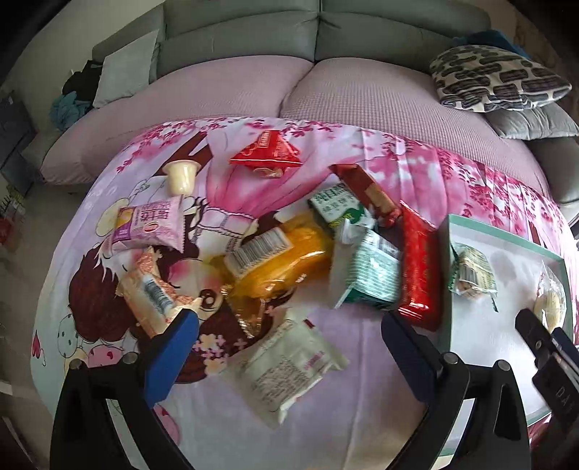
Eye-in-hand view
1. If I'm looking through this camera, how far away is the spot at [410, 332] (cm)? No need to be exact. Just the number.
8
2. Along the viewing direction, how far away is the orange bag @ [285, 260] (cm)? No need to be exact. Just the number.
16
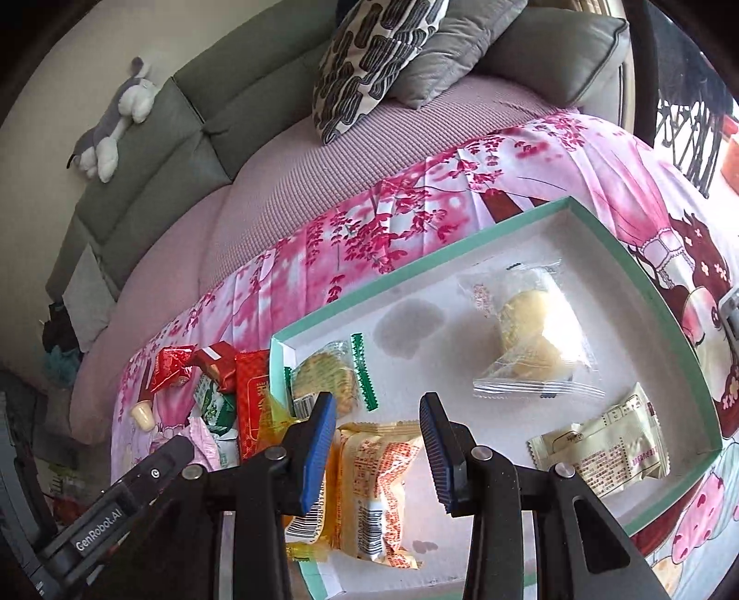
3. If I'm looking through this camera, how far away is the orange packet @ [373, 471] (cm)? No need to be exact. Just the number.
14
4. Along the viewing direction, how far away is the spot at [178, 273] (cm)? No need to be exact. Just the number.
53
